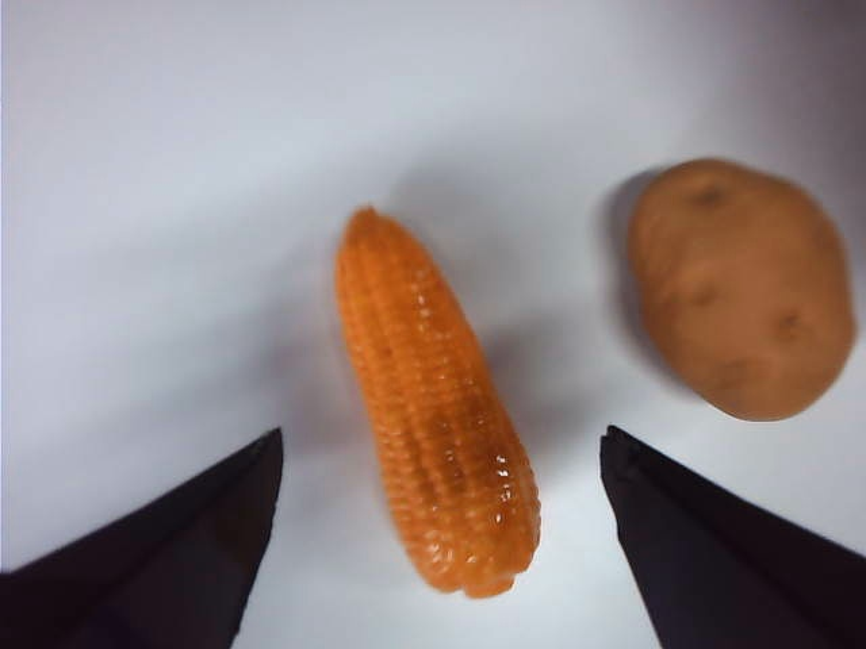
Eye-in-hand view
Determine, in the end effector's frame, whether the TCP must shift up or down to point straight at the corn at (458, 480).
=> You'd move down.
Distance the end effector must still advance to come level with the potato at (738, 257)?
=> Roughly 7.3 centimeters ahead of the tips.
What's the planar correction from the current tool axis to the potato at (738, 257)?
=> Move 9.2 centimeters right and 2.4 centimeters up.
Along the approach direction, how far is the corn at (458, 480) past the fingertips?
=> About 4.4 centimeters, forward only.
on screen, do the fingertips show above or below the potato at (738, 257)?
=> In the image, the fingertips are below the potato at (738, 257).
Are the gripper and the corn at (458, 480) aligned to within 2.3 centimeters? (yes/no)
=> No.
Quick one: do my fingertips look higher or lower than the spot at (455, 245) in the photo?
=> The fingertips are lower in the photo.
